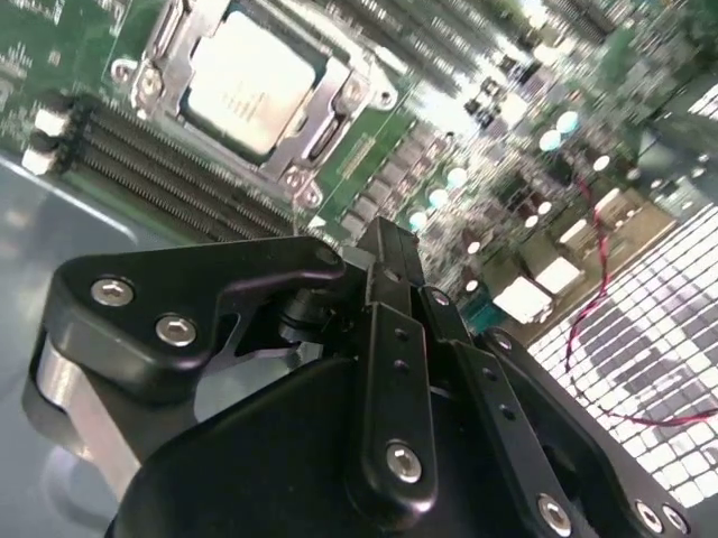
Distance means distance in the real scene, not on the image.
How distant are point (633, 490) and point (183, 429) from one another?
0.08 m

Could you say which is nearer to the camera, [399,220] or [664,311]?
[399,220]

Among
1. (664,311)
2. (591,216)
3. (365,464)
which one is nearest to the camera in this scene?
(365,464)

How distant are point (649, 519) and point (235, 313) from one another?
0.09 metres

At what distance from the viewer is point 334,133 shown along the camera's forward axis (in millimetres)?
192

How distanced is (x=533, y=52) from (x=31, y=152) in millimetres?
208

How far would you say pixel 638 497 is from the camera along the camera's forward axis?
83 mm

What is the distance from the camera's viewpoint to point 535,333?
20.9 cm

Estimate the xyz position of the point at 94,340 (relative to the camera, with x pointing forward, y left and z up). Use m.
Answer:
(0.067, 0.040, -0.011)

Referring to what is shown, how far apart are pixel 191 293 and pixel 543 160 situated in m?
0.17

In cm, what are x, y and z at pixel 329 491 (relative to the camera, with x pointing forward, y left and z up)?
(6.3, 0.4, -3.2)

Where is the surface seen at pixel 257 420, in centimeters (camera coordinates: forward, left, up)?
(6.9, 1.5, -2.4)

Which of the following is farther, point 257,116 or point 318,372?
point 257,116

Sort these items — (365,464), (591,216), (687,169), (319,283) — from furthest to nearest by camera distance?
1. (591,216)
2. (687,169)
3. (319,283)
4. (365,464)

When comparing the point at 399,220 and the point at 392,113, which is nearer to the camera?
the point at 392,113

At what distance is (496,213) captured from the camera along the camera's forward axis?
0.702ft

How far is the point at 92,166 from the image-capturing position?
0.20m

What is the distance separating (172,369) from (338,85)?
0.476 feet

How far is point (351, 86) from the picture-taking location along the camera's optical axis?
18.1 centimetres

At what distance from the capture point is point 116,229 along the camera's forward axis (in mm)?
213

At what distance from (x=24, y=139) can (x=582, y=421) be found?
0.25 metres

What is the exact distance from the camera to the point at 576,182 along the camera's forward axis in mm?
203

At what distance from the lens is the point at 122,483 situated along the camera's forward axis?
6.6 centimetres
